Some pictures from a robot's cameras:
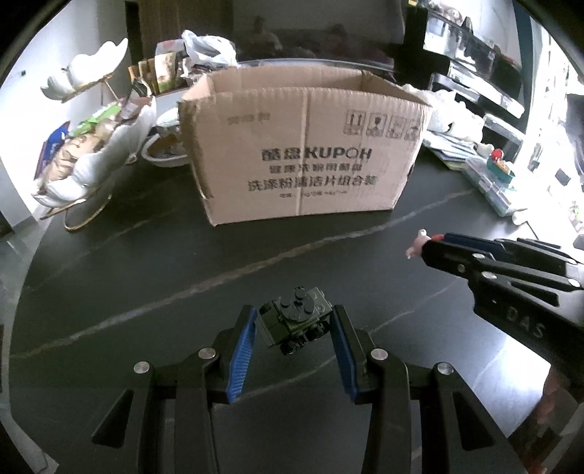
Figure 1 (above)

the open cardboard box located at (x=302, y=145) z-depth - 18 cm
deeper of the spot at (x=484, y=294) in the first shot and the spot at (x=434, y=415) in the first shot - The spot at (x=484, y=294) in the first shot
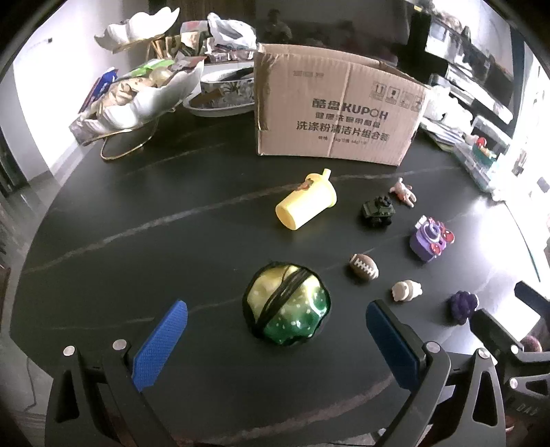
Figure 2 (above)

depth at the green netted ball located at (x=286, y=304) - 12 cm
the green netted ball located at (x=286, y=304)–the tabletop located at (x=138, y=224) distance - 21 cm
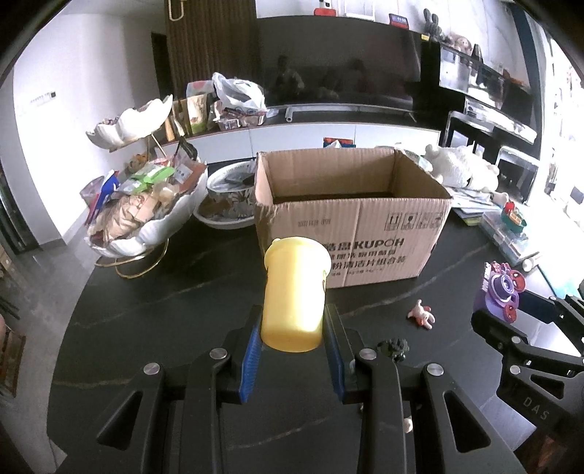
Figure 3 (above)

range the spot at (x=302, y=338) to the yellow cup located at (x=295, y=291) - 2 cm
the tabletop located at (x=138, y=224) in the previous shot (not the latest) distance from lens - 22 cm
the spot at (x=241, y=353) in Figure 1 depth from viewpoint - 8 cm
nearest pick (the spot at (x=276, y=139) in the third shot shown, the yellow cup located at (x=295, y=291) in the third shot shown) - The yellow cup located at (x=295, y=291) in the third shot shown
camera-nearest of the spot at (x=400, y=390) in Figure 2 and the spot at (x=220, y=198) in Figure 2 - The spot at (x=400, y=390) in Figure 2
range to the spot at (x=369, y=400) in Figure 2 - 13 cm
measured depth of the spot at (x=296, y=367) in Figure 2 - 15 cm
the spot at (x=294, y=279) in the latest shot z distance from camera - 11 cm
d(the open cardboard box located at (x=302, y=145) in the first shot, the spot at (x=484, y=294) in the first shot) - 17 cm
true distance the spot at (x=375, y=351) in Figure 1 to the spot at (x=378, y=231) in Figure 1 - 20 cm
